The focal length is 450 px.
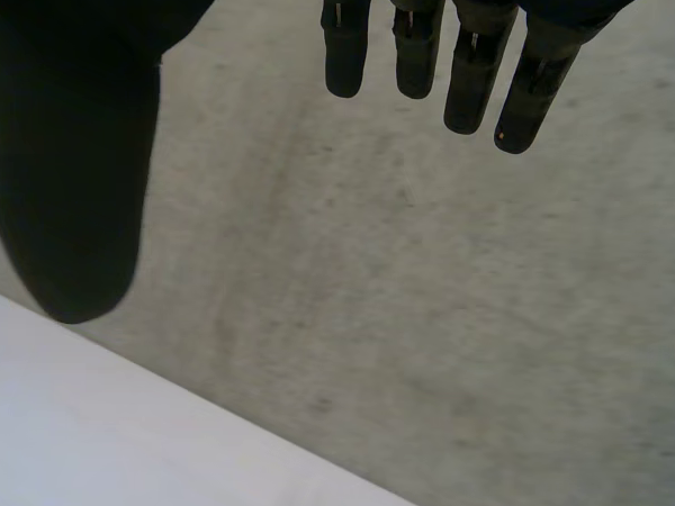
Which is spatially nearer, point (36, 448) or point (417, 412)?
point (36, 448)

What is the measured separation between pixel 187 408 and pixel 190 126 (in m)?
0.43

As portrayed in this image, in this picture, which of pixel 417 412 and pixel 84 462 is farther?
pixel 417 412

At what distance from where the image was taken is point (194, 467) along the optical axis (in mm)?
513

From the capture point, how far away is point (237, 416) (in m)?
0.67

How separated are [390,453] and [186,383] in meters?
0.33

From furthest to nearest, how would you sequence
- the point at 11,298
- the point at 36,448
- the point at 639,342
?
1. the point at 11,298
2. the point at 639,342
3. the point at 36,448

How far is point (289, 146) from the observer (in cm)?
66.1

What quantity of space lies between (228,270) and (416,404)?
13.36 inches

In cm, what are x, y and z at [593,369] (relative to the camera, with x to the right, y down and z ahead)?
(33.9, 15.4, 59.0)

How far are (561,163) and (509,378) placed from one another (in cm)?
29.9

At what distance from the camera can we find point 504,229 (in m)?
0.61

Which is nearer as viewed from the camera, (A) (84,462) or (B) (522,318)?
(A) (84,462)

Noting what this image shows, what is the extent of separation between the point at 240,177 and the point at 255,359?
0.913 feet

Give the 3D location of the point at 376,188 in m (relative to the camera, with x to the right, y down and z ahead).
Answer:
(0.055, -0.093, 0.639)

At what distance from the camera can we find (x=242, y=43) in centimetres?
67.2

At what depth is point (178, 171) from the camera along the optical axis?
2.270 ft

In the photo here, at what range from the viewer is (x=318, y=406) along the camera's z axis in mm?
654

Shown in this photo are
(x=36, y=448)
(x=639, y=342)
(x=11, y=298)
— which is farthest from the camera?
(x=11, y=298)

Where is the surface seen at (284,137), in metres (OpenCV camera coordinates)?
(-0.080, -0.173, 0.662)

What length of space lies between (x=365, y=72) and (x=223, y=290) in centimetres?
38.7

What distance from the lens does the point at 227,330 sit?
0.68m

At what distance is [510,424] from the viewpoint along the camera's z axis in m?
0.61
